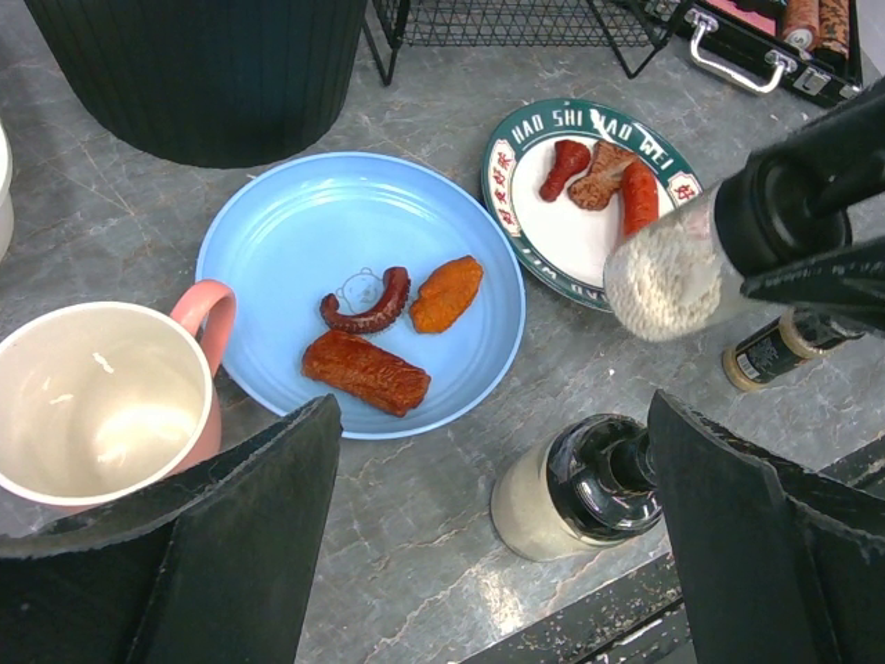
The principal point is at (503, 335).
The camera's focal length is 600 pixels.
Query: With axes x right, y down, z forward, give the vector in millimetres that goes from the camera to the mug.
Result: (-196, 35, 283)
